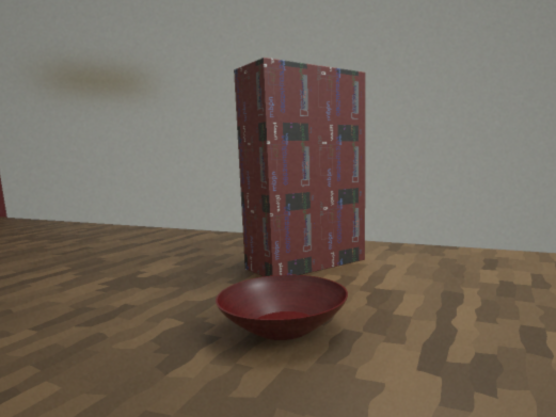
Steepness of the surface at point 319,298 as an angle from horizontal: 43 deg
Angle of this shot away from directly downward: 83 deg
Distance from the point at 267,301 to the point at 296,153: 14.9 cm
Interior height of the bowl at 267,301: 2.2 cm
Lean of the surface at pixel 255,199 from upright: 0 deg
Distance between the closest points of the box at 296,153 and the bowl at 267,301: 6.2 cm
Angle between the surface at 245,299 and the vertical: 45 deg
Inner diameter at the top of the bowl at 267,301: 8.7 cm
